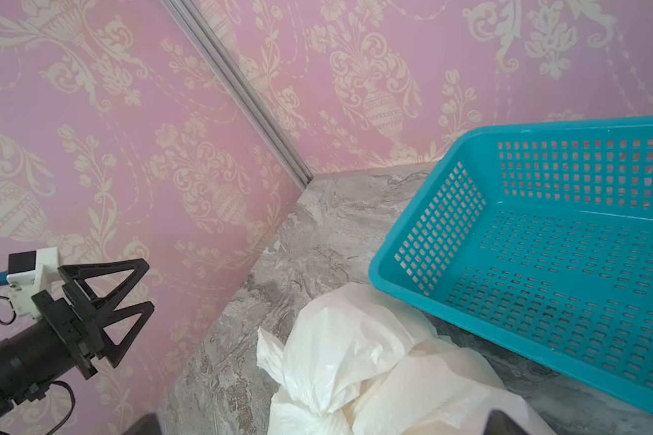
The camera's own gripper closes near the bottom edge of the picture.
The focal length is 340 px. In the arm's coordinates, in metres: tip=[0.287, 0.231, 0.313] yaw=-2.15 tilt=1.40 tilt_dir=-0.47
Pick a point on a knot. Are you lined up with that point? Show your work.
Knot: at (321, 409)
Spot straight below the gripper: below the picture
Offset right in the picture ≈ -0.093 m
Offset up in the picture ≈ 0.097 m
Picture right, in the arm's axes = (cos(yaw), sin(yaw)) = (cos(-2.15), sin(-2.15)) = (-0.547, -0.837)
Picture up, in the arm's axes = (-sin(yaw), cos(yaw)) = (0.837, -0.547)
Move = offset right · picture right + offset up · picture up = -0.093 · (-0.547, -0.837) + 0.097 · (0.837, -0.547) = (0.132, 0.025) m
Goal = tip + move = (0.287, 0.231) + (0.132, 0.025) = (0.419, 0.256) m
Distance to move = √(0.132² + 0.025²) = 0.134 m
Lined up (within 0.02 m)? 0.134 ≥ 0.02, so no
